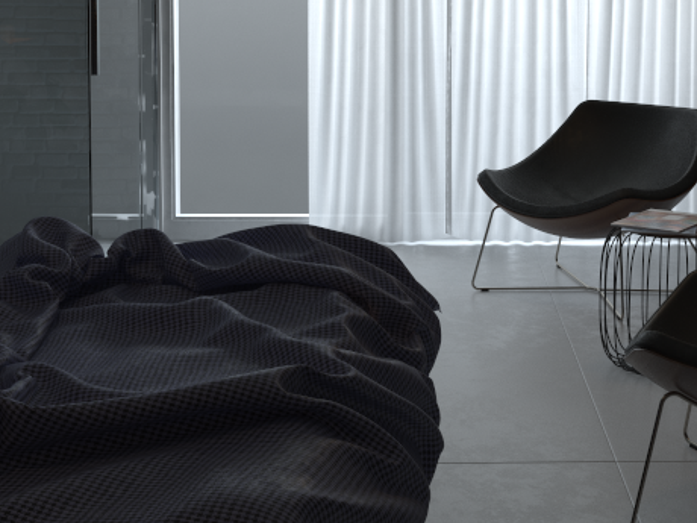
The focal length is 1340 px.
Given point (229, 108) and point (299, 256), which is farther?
point (229, 108)

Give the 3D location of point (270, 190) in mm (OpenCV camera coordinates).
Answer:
(-347, -323, 6084)

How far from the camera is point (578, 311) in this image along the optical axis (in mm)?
4782

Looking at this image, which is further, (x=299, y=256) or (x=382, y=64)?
(x=382, y=64)

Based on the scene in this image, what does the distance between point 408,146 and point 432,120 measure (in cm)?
16

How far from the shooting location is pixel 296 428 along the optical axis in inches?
80.6

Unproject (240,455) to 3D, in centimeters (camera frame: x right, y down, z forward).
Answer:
(-15, 27, 196)

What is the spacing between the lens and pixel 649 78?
5.75 metres

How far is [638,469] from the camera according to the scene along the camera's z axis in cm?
330

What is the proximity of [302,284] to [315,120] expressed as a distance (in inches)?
128

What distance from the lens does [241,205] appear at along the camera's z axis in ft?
20.0

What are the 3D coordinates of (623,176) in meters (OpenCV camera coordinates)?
(1.08, -0.33, 5.18)

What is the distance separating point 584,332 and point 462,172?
1.52 metres

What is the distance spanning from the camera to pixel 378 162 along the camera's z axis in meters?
5.90

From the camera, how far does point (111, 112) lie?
16.7 ft

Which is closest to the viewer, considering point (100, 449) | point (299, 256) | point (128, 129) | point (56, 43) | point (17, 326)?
point (100, 449)

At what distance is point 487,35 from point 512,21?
0.45 ft

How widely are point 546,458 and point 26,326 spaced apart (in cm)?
139

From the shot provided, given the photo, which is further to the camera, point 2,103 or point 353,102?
point 353,102

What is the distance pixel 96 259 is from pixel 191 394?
88 centimetres

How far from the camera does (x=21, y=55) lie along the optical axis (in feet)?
15.6

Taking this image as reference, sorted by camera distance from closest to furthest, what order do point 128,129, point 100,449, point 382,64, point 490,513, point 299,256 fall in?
point 100,449, point 299,256, point 490,513, point 128,129, point 382,64

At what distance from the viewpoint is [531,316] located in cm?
473
